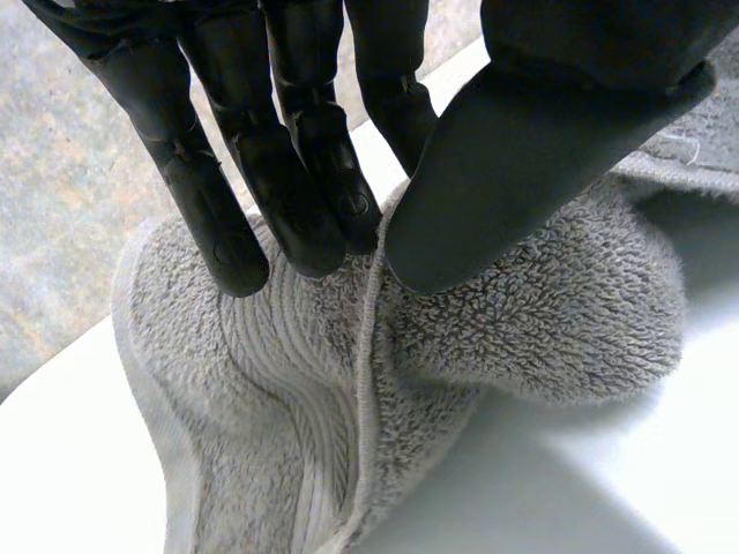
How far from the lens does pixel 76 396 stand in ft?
1.451

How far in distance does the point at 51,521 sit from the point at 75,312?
402mm

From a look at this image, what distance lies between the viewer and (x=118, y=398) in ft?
1.242

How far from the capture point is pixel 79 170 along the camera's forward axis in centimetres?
57.5

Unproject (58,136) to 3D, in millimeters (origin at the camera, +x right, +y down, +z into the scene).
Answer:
(-387, -179, 556)

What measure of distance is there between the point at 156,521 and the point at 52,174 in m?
0.511

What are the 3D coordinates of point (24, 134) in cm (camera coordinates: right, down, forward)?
(-41.8, -17.7, 54.2)

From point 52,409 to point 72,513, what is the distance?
216 millimetres

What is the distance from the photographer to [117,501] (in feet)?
0.868

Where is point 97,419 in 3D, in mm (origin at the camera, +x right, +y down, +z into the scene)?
(-224, 114, 369)

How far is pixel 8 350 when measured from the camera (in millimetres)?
598

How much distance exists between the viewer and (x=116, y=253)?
0.618 m

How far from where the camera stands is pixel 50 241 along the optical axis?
584 mm

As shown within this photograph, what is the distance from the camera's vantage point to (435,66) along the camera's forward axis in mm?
736

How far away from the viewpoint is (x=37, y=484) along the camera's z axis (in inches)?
13.37

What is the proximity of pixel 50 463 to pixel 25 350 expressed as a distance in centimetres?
33.2
